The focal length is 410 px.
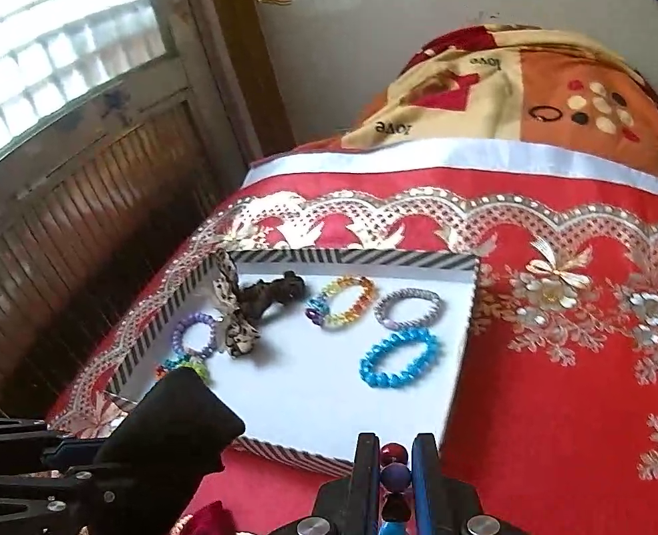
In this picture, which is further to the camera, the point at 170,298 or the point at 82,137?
the point at 82,137

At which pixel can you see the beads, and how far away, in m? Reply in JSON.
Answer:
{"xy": [397, 503], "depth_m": 0.104}

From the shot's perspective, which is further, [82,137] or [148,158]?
[148,158]

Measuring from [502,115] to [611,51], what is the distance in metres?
0.306

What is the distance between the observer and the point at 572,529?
185mm

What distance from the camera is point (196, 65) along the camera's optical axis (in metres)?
0.760

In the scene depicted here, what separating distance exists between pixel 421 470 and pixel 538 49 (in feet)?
2.458

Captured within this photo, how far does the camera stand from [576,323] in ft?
1.046

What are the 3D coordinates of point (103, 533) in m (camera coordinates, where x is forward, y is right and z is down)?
(0.139, -0.109, 0.113)

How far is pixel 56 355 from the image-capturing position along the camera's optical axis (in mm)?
551

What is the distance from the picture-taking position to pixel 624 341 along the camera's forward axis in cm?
28.6

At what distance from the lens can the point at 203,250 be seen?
0.609 m

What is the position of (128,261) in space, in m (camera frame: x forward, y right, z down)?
(0.685, -0.362, -0.024)

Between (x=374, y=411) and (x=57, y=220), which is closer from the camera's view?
(x=374, y=411)

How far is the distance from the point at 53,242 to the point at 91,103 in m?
0.232

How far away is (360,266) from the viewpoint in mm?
437

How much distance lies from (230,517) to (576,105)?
0.655 metres

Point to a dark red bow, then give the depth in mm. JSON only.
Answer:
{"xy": [206, 527], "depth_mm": 252}

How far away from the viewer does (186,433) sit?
16.3cm
